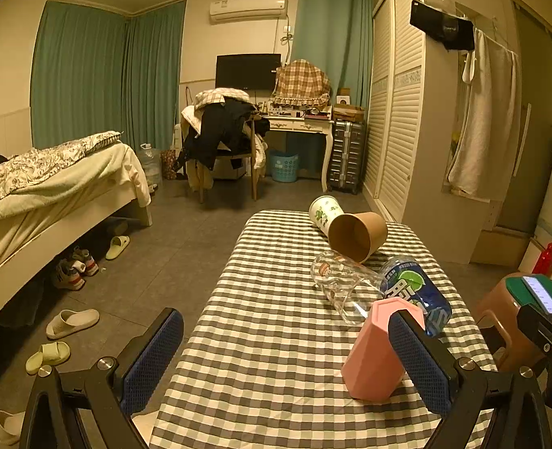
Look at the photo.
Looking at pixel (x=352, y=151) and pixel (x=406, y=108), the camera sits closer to pixel (x=406, y=108).
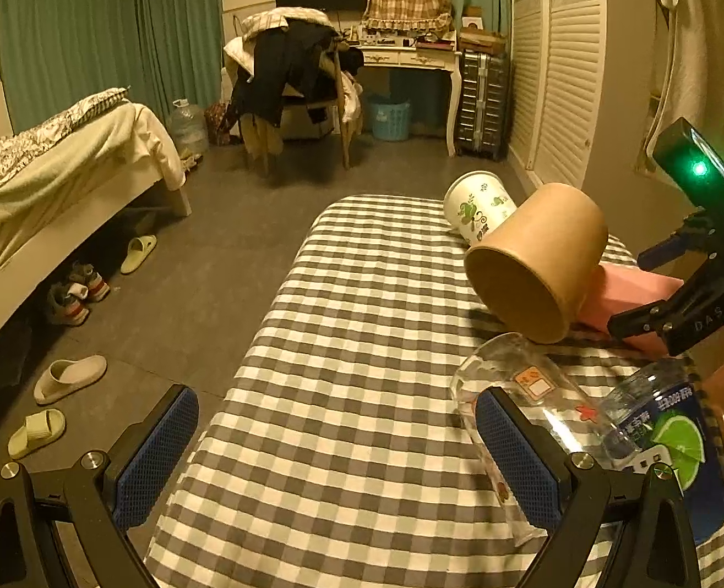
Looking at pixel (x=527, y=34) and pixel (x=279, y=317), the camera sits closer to pixel (x=279, y=317).
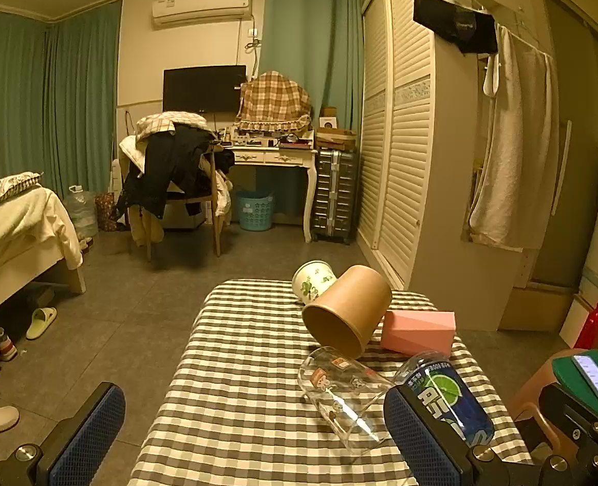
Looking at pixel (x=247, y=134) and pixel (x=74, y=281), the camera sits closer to pixel (x=74, y=281).
